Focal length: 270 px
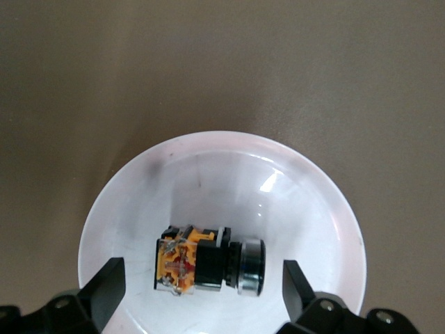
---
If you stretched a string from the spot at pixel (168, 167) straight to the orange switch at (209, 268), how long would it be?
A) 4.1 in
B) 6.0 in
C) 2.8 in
C

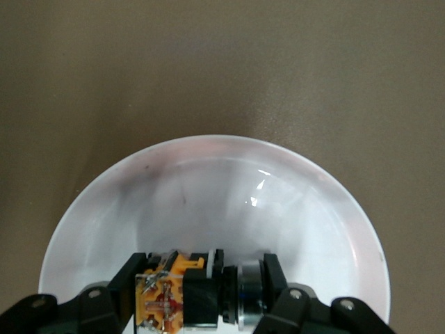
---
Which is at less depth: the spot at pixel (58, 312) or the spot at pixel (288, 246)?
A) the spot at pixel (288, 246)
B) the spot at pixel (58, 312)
B

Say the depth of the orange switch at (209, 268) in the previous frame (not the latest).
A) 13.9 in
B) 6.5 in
B

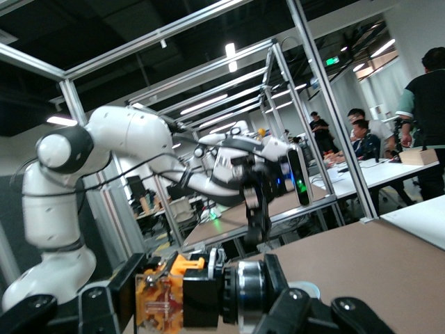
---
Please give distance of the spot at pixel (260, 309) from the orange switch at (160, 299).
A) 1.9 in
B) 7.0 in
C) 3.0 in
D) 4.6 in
A

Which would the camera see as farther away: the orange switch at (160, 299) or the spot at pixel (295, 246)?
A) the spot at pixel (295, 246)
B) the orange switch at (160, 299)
A

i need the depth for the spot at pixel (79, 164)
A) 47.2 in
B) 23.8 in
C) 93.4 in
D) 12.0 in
B

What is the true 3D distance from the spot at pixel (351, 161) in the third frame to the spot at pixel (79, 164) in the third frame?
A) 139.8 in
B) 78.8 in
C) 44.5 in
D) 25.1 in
C

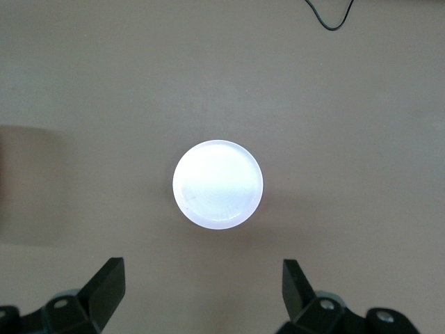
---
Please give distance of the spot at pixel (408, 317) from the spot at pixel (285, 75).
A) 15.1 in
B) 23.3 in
B

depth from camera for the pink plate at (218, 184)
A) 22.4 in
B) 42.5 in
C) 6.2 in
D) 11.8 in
A

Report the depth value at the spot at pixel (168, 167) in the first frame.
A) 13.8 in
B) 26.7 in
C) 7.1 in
C

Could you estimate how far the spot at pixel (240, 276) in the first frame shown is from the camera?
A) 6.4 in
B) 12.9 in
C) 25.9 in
A

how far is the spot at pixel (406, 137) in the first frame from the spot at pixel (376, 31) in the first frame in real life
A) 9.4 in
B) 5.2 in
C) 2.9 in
C

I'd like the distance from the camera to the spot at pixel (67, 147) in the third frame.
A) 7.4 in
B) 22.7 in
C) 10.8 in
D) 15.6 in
B

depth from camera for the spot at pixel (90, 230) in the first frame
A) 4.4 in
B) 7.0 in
B

